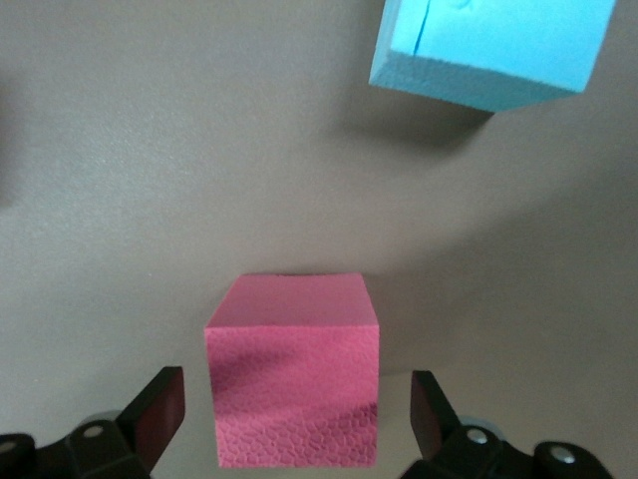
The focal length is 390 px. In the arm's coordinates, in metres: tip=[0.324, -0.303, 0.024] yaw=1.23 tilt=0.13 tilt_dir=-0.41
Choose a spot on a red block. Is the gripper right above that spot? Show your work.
Red block: pixel (293, 369)
Where the gripper would land: (297, 389)
Gap right in the image: about 0.001 m
Gap up in the image: about 0.024 m
Image right, in the arm's axes = (cos(yaw), sin(yaw)) = (cos(1.23), sin(1.23)) = (0.334, 0.942)
Image up, in the arm's axes = (-sin(yaw), cos(yaw)) = (-0.942, 0.334)
Move = gap right * image right + gap up * image up = 0.001 * (0.334, 0.942) + 0.024 * (-0.942, 0.334) = (-0.022, 0.009) m
New position = tip + move = (0.324, -0.303) + (-0.022, 0.009) = (0.302, -0.294) m
Length of the move = sqrt((-0.022)^2 + 0.009^2) = 0.024 m
Lined up (within 0.02 m)? 0.024 >= 0.02, so no
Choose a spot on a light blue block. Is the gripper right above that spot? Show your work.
Light blue block: pixel (493, 51)
Where the gripper would land: (297, 389)
Gap right in the image: about 0.062 m
Gap up in the image: about 0.125 m
Image right, in the arm's axes = (cos(yaw), sin(yaw)) = (cos(1.23), sin(1.23)) = (0.334, 0.942)
Image up, in the arm's axes = (-sin(yaw), cos(yaw)) = (-0.942, 0.334)
Move = gap right * image right + gap up * image up = 0.062 * (0.334, 0.942) + 0.125 * (-0.942, 0.334) = (-0.097, 0.100) m
New position = tip + move = (0.324, -0.303) + (-0.097, 0.100) = (0.227, -0.203) m
Length of the move = sqrt((-0.097)^2 + 0.100^2) = 0.139 m
Lined up (within 0.02 m)? 0.139 >= 0.02, so no
